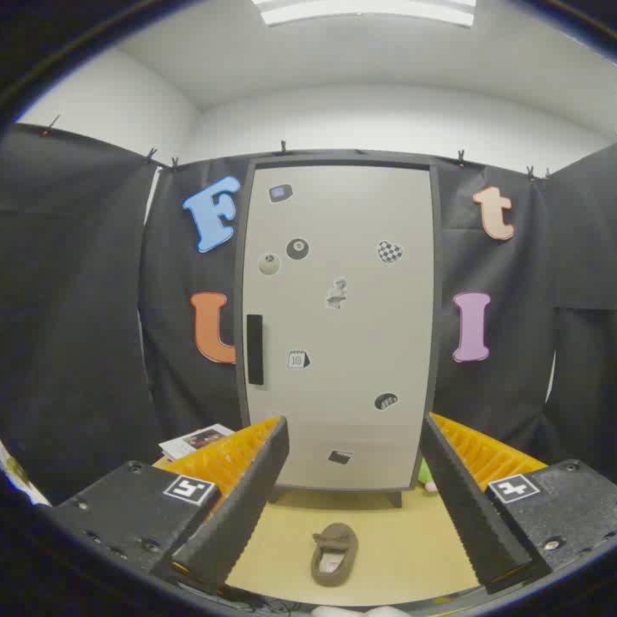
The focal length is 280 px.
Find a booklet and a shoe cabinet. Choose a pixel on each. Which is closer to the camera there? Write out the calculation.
Booklet: at (194, 442), depth: about 69.7 cm
Shoe cabinet: at (340, 325), depth: about 50.4 cm
Comparison: 50.4 < 69.7
Closer: shoe cabinet
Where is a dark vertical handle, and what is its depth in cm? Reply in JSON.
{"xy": [254, 350], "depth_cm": 50.9}
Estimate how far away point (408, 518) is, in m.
0.52
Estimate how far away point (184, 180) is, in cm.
102.2
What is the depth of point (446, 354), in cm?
103.2
